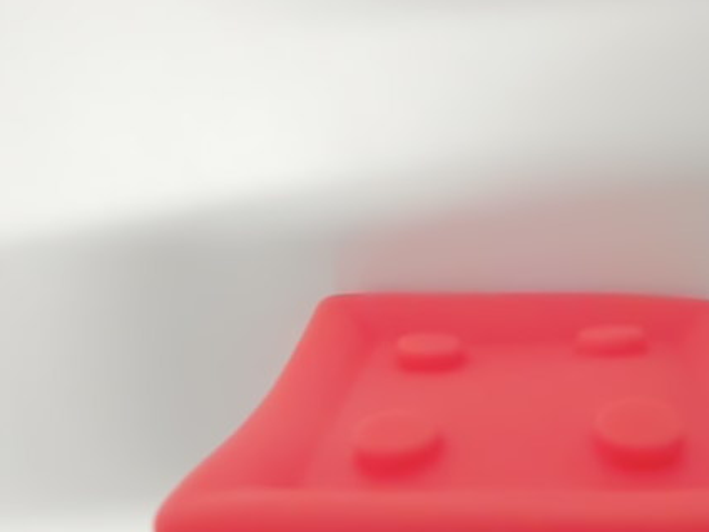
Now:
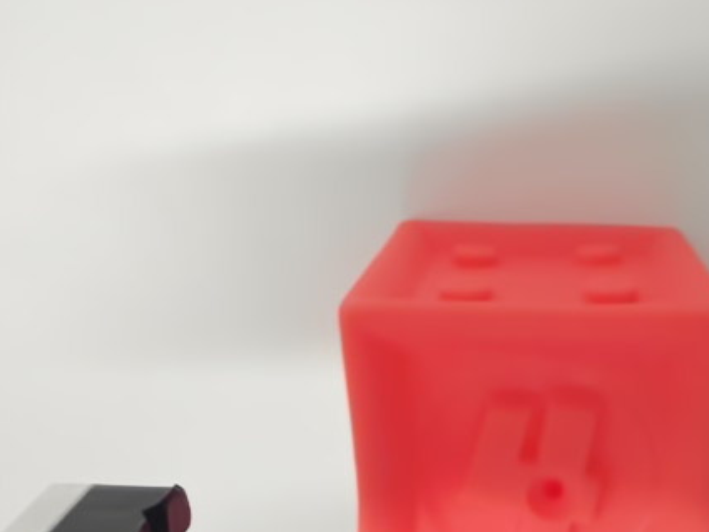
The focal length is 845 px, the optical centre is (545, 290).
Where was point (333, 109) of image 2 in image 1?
[223, 139]
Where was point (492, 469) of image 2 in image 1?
out of view
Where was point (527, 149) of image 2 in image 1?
[506, 196]
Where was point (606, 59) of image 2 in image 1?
[621, 66]
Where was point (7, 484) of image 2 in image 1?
out of view
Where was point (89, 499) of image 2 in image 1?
out of view
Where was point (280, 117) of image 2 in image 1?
[145, 151]
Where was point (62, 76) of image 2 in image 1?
out of view
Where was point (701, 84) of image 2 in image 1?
out of view
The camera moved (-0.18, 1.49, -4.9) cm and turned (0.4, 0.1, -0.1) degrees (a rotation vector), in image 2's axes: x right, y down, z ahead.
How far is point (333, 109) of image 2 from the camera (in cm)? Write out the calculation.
Match in image 1: (223, 139)
Lens distortion: small
Corrected for the turn = (223, 139) rotated by (-0.4, -0.1, 0.1) degrees = (222, 144)
Parallax in x = 222 - 333 = -111 px
Pixels from centre = 222 - 545 = -323 px
Depth = (focal length · move right - pixels from centre · move ahead) / parallax = (845 · (-0.18) - (-323) · (-4.9)) / (-111) = (-152.1 - 1582.7) / (-111) = -1734.8 / (-111) = 15.6 cm
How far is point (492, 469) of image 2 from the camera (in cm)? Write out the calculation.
Match in image 1: out of view, so can't triangulate
Estimated depth ≈ 12.3 cm
